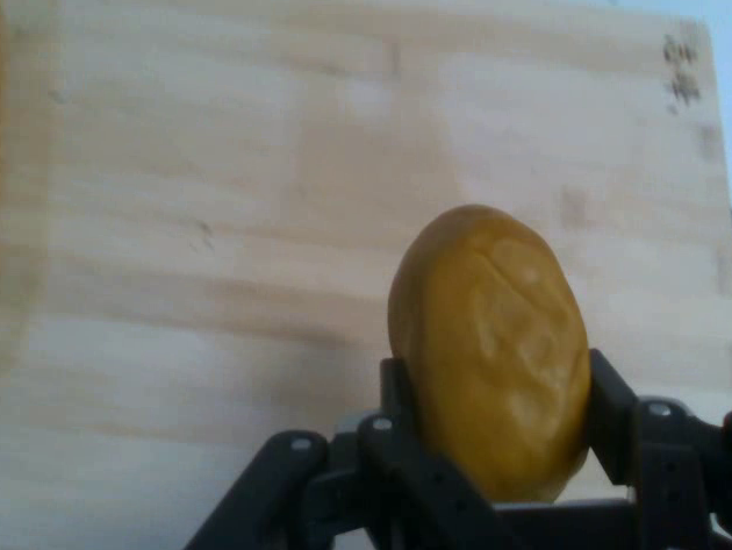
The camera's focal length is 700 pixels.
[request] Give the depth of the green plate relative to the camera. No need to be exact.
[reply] There isn't a green plate in this view.
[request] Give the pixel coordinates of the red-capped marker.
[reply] This photo doesn't show any red-capped marker.
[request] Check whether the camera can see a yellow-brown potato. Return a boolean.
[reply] true
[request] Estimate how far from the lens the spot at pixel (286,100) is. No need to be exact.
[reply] 35 centimeters
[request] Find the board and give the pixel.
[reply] (224,229)
